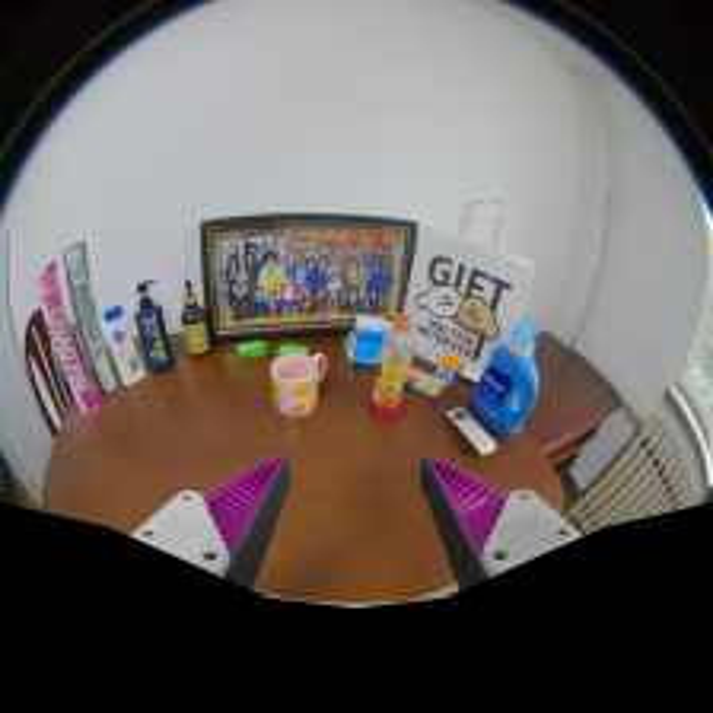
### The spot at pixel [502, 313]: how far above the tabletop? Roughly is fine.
It's 20 centimetres up.

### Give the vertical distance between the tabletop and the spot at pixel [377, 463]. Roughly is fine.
It's 0 centimetres up.

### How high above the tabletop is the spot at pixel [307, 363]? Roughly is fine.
Its height is 8 centimetres.

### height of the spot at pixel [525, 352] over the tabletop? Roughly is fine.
It's 18 centimetres up.

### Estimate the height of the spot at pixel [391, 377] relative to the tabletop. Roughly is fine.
It's 10 centimetres up.

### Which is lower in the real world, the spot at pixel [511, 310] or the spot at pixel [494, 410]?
It's the spot at pixel [494, 410].

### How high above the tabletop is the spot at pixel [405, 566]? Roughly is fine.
It's 0 centimetres up.

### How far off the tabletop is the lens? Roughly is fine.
The camera is at 41 centimetres.

